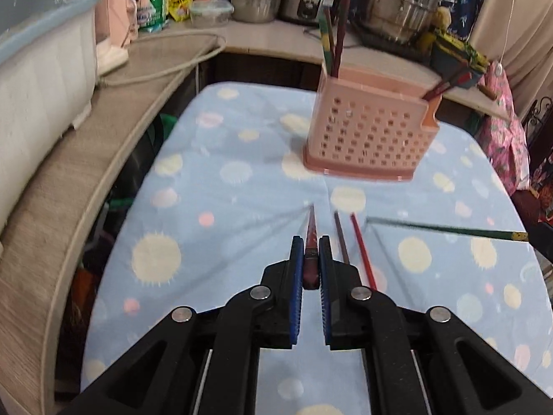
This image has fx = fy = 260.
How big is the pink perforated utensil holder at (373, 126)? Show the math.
True size ≈ 15.7 cm
Opposite edges: (362, 178), (385, 75)
Apparent size = sqrt((385 - 362)^2 + (178 - 75)^2) = 106 px
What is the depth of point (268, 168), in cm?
36.3
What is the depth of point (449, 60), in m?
0.741
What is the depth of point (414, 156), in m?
0.373
